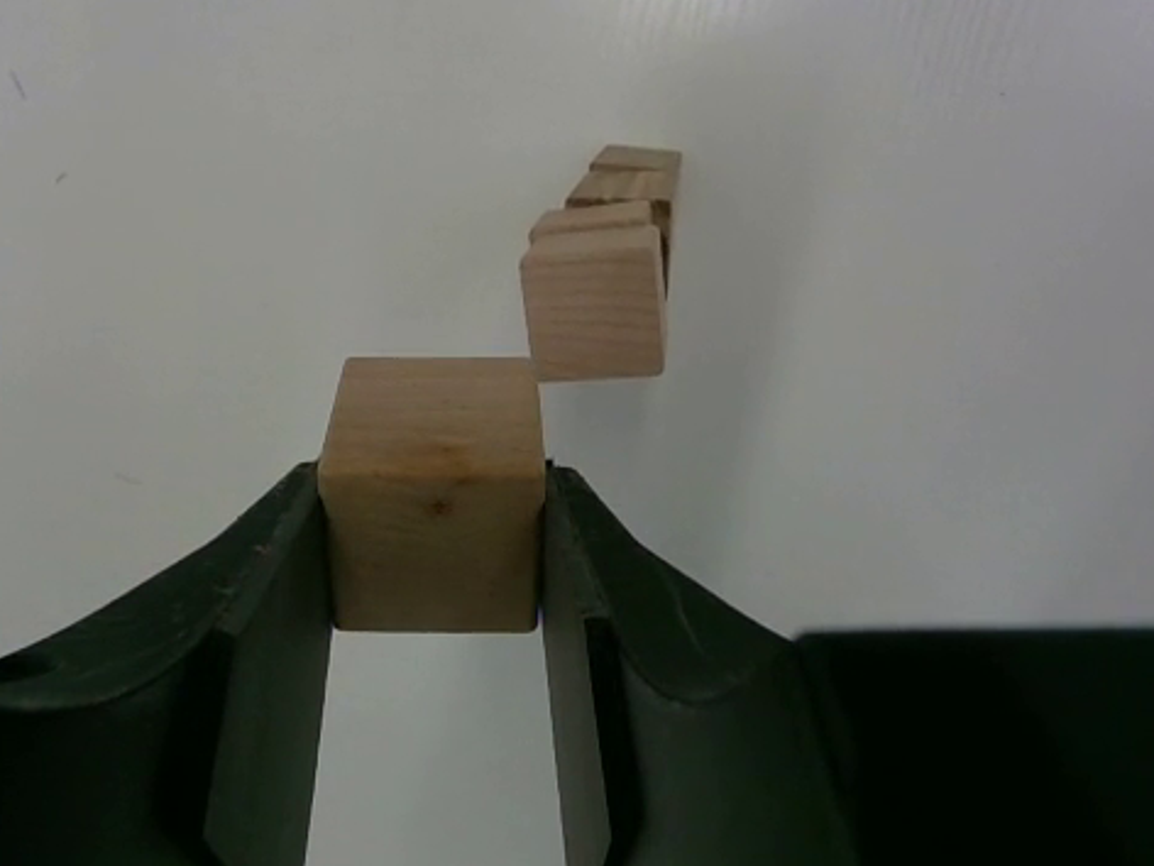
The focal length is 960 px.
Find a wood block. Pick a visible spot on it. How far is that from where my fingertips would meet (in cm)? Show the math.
Where the fingertips would meet: pixel (437, 484), depth: about 14.9 cm
Wood block: pixel (431, 463), depth: about 12.6 cm
Ahead = object depth - fingertip depth = 12.6 - 14.9 = -2.3 cm
Right of the fingertips: about 0.0 cm
Down from the fingertips: about -0.6 cm
Total distance = sqrt(ahead^2 + right^2 + down^2) = sqrt((-2.3)^2 + 0.0^2 + (-0.6)^2) = 2.4 cm
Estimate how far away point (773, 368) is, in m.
0.390
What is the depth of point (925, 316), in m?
0.370
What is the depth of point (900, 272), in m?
0.367
